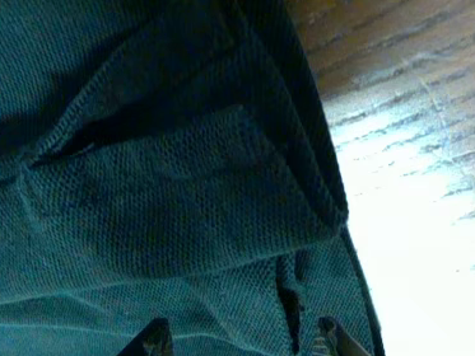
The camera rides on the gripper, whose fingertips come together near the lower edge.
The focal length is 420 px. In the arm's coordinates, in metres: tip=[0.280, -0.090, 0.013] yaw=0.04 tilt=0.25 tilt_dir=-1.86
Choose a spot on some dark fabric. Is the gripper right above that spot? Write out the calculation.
Dark fabric: pixel (91, 183)
Where the gripper would land: (246, 293)
Offset right in the picture ≈ -0.036 m
Offset up in the picture ≈ 0.031 m
Picture right, in the arm's axes = (cos(yaw), sin(yaw)) = (cos(0.04), sin(0.04)) = (0.999, 0.040)
Picture up, in the arm's axes = (-sin(yaw), cos(yaw)) = (-0.040, 0.999)
Move = offset right · picture right + offset up · picture up = -0.036 · (0.999, 0.040) + 0.031 · (-0.040, 0.999) = (-0.037, 0.030) m
Goal = tip + move = (0.280, -0.090) + (-0.037, 0.030) = (0.243, -0.060) m
Length of the move = √((-0.037)² + 0.030²) = 0.048 m
Lined up (within 0.02 m)? 0.048 ≥ 0.02, so no
